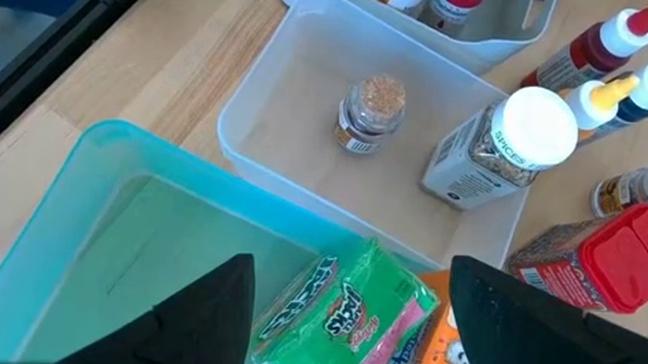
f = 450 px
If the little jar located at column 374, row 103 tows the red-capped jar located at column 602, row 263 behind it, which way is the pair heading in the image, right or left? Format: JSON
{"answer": "left"}
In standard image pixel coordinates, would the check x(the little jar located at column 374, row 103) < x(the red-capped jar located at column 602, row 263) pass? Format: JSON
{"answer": "yes"}
